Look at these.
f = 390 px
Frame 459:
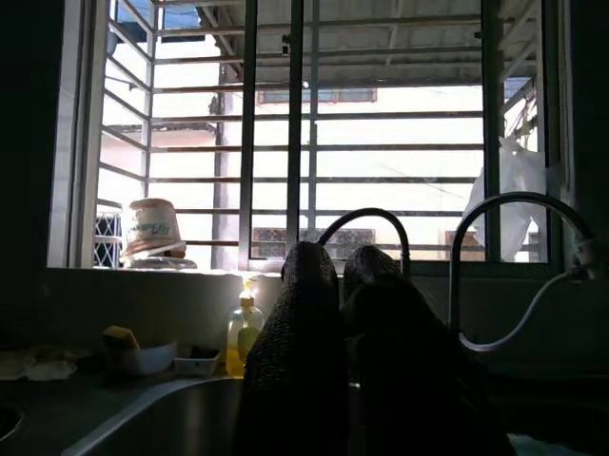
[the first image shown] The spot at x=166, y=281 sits 80.6 cm from the camera.
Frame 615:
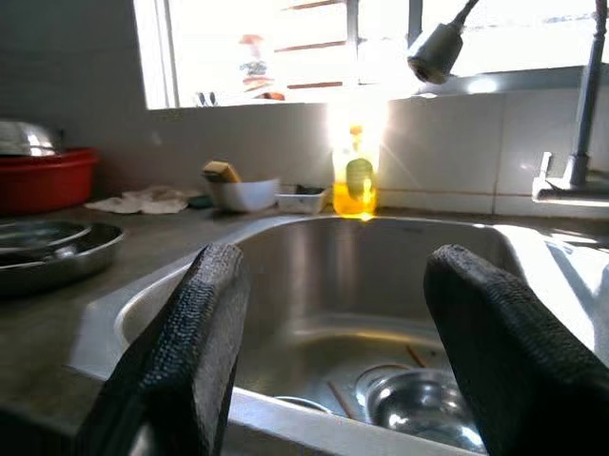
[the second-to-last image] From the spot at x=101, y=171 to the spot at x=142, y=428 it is 69.4 cm.
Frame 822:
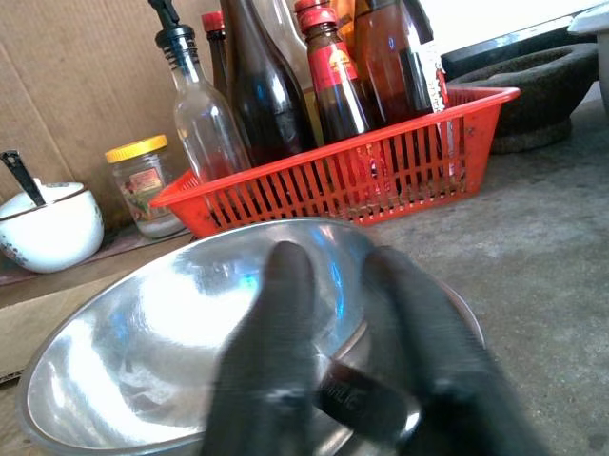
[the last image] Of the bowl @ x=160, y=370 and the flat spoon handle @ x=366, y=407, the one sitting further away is the bowl.
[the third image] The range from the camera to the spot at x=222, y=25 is 37.8 cm.
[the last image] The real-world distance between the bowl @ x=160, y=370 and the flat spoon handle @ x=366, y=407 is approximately 13.6 cm.
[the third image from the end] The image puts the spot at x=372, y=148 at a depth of 91.5 cm.
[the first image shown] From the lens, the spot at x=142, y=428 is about 54.4 cm away.
